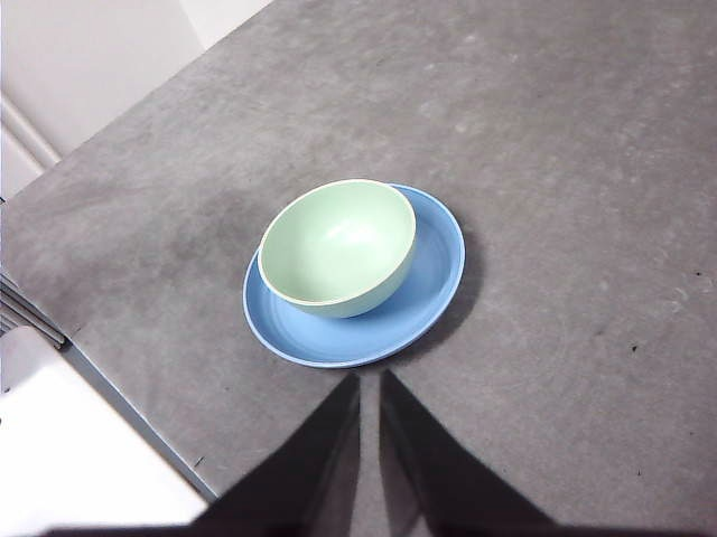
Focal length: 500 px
* **the bowl seen at <337, 247> ↔ the point at <683, 226> distance:** 287 mm
* **camera-to-plate seen at <431, 284> distance:** 427 mm
* **camera-to-point at <682, 304> distance:** 365 mm
* **farthest of the point at <597, 451> and the point at <633, 116>:** the point at <633, 116>
